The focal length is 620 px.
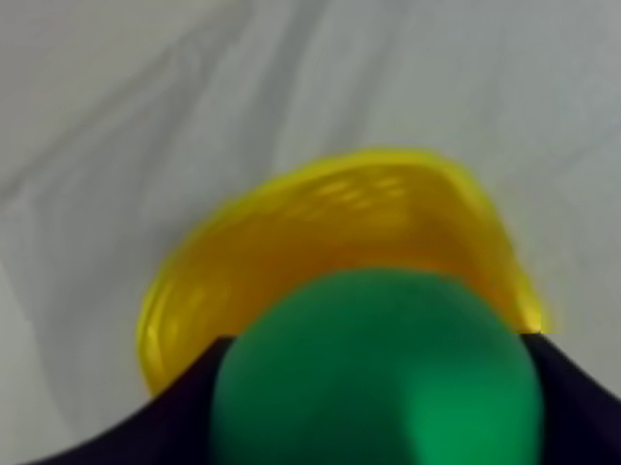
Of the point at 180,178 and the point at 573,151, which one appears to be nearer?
the point at 573,151

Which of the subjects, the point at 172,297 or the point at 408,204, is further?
the point at 172,297

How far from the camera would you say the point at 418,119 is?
0.379 metres

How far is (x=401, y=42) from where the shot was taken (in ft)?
1.262

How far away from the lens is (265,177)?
42.1cm

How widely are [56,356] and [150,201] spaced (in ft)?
0.546

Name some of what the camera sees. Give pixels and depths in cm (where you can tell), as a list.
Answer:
- woven yellow basket [302, 228]: 29.8 cm
- smooth pear [366, 356]

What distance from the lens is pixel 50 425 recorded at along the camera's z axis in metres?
0.476

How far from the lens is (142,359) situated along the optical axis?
322 millimetres

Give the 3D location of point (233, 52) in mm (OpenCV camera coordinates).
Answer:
(-57, -130, 434)

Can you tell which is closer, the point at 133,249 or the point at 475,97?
the point at 475,97

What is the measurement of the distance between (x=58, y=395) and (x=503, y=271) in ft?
1.326

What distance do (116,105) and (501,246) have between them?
34.2 cm

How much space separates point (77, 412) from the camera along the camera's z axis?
1.594ft

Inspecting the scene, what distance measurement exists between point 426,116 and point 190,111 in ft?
0.577

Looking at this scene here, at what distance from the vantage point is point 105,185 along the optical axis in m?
0.478

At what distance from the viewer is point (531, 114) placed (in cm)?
35.0

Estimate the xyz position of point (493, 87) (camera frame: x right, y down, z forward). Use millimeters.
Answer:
(111, -89, 360)
